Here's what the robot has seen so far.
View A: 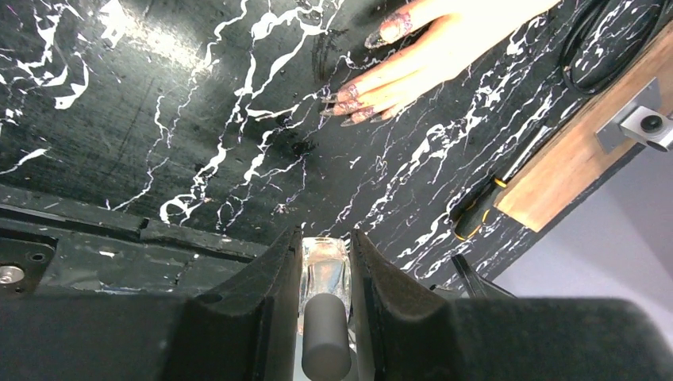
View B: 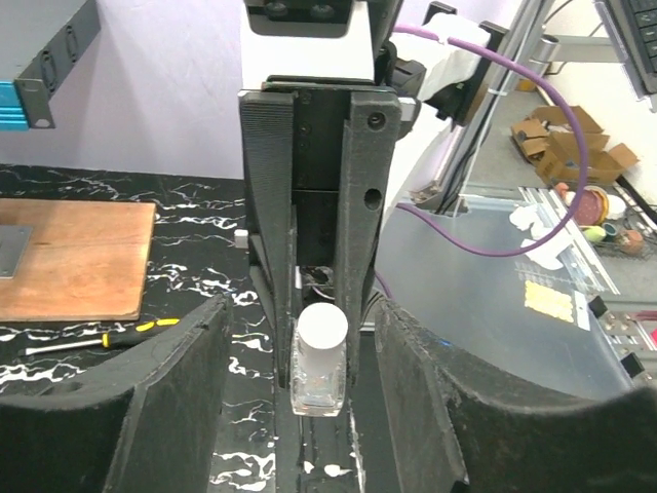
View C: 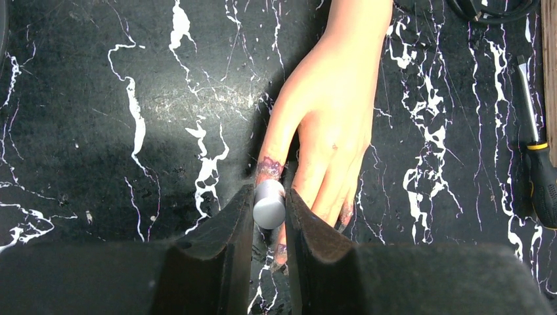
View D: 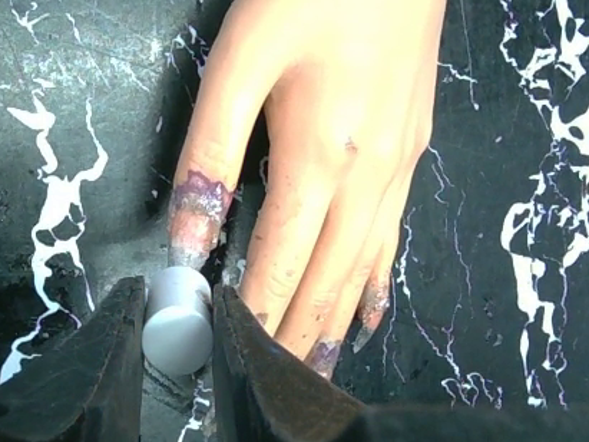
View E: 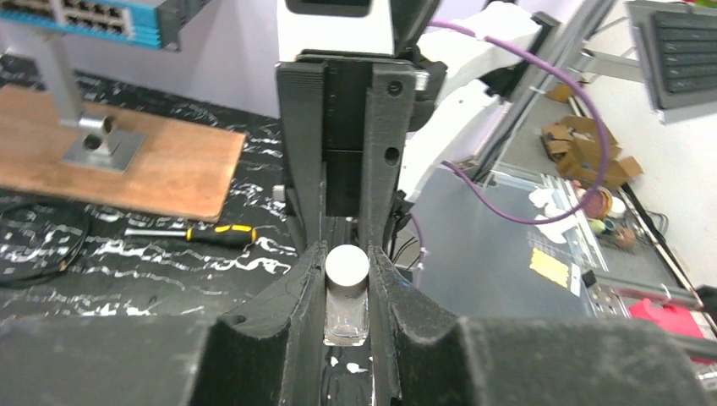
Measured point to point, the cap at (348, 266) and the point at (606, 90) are 136.5 inches apart.
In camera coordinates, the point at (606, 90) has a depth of 110.8 inches.
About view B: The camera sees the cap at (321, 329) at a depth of 5.5 inches.
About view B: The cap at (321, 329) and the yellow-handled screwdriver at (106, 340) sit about 19.7 inches from each other.
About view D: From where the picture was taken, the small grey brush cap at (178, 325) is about 5.3 inches away.
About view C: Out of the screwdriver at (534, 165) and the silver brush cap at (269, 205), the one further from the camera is the screwdriver.
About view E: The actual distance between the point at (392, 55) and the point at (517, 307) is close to 24.1 inches.
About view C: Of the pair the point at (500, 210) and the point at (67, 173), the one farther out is the point at (500, 210).
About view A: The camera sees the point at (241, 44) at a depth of 9.2 inches.
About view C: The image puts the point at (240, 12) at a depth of 7.8 inches.
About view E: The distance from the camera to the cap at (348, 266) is 5.0 inches.
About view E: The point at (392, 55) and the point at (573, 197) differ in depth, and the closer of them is the point at (392, 55).
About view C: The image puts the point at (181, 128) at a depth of 7.5 inches.
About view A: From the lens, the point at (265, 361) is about 2.5 inches away.
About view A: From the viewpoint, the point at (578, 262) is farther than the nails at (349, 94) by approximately 16.4 inches.
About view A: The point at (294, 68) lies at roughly 10.2 inches from the camera.
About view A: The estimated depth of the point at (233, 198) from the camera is 12.5 inches.
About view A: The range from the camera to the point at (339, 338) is 4.2 inches.
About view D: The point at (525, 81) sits 10.6 inches from the camera.
